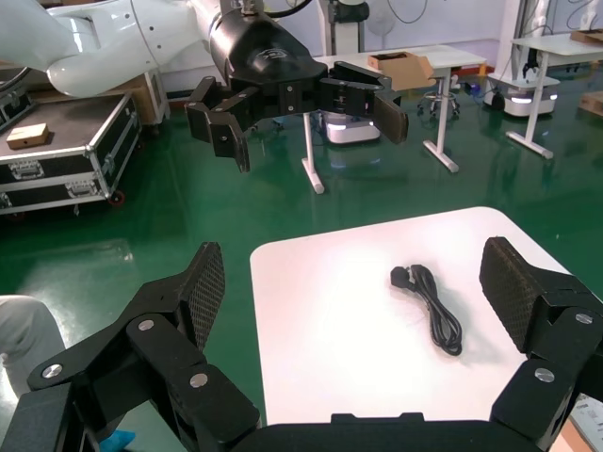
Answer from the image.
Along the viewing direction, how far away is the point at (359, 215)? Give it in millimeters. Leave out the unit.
2374
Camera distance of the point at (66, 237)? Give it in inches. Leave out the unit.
93.4
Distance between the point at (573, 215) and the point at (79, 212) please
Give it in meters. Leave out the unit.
2.925
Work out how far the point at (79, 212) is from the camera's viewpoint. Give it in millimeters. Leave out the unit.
2614
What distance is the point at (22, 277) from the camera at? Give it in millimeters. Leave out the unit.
2100
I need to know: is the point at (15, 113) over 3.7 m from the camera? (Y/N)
N.
